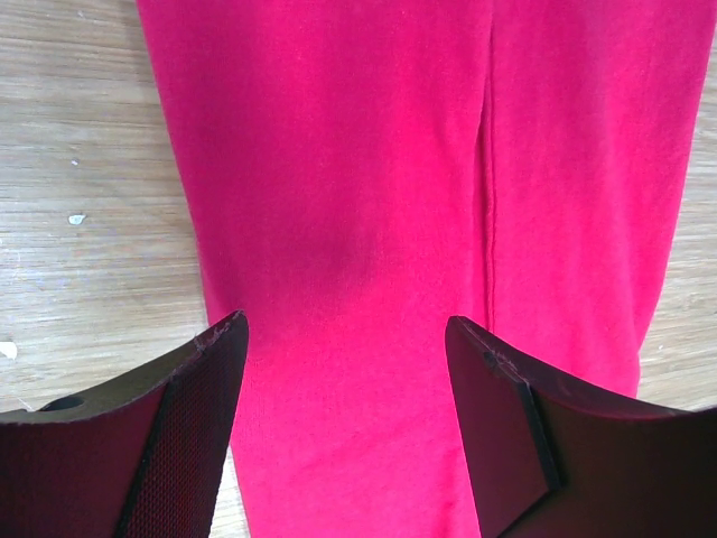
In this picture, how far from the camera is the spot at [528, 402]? Around 8.3 centimeters
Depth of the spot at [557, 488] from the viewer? Around 7.2 centimeters
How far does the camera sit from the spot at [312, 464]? Around 20.9 centimeters
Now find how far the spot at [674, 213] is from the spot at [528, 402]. Around 20.2 centimeters
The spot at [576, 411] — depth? Around 6.7 centimeters
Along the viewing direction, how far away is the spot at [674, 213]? Around 22.6 centimeters
